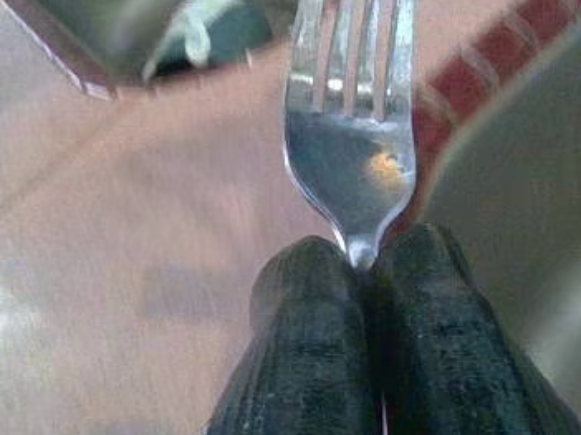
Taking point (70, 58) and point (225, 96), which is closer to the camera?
point (225, 96)

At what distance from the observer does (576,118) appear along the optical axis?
23.2 centimetres

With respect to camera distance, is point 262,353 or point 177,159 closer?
point 262,353

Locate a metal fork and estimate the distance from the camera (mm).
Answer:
[351,148], 118 mm

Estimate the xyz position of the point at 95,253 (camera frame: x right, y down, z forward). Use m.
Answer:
(-0.064, 0.012, 0.221)

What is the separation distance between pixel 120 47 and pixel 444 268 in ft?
1.782

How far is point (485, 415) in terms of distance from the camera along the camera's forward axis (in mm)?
59

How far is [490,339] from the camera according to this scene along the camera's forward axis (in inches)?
2.62

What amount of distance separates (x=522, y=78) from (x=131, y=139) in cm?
14.0

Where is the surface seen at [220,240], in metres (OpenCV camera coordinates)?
(-0.021, 0.007, 0.202)

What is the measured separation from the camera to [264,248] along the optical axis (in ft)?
0.635

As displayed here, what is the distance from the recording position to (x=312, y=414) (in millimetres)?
60

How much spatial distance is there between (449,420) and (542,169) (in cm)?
19.4

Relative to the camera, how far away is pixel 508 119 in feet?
0.693

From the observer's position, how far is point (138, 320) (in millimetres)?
197

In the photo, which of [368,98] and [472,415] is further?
[368,98]

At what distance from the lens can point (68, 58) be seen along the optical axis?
0.308 meters

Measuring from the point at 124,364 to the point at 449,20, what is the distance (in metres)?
0.148
